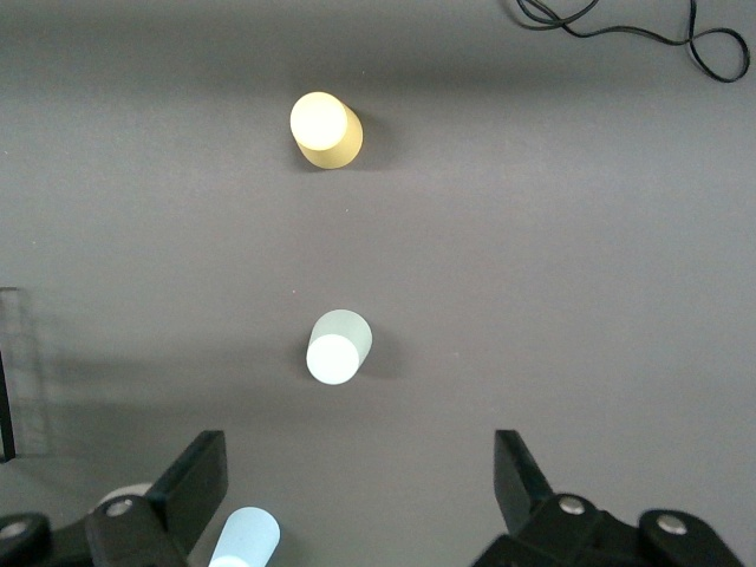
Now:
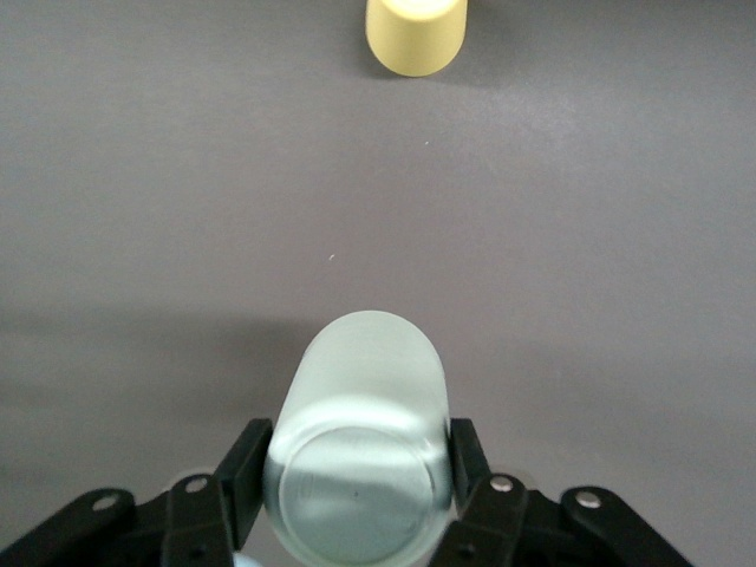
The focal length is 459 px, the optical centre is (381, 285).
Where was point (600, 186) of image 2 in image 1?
[466, 226]
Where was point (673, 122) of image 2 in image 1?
[509, 180]
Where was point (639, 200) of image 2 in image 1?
[494, 233]
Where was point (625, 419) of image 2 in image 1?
[507, 382]
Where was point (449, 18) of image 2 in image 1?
[341, 144]
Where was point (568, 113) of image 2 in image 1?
[438, 181]
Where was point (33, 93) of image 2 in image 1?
[87, 203]
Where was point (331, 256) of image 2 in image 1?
[293, 291]
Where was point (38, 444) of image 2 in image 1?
[108, 438]
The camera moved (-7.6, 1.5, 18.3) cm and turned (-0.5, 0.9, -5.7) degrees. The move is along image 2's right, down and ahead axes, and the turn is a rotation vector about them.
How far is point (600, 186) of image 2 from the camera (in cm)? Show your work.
In image 1: (466, 226)
Lens distortion: small
Corrected for the turn = (466, 226) rotated by (0.5, -0.9, 5.7) degrees = (464, 230)
Parallax in x = 464 - 600 = -136 px
Pixels from centre = 464 - 381 = 83 px
Depth = (focal length · move right - pixels from centre · move ahead) / parallax = (459 · (-7.6) - 83 · 18.3) / (-136) = (-3488.4 - 1518.9) / (-136) = -5007.3 / (-136) = 36.8 cm
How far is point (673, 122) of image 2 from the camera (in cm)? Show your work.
In image 1: (509, 180)
Lens distortion: small
Corrected for the turn = (509, 180) rotated by (0.5, -0.9, 5.7) degrees = (511, 189)
Parallax in x = 511 - 673 = -162 px
Pixels from centre = 511 - 381 = 130 px
Depth = (focal length · move right - pixels from centre · move ahead) / parallax = (459 · (-7.6) - 130 · 18.3) / (-162) = (-3488.4 - 2379) / (-162) = -5867.4 / (-162) = 36.2 cm
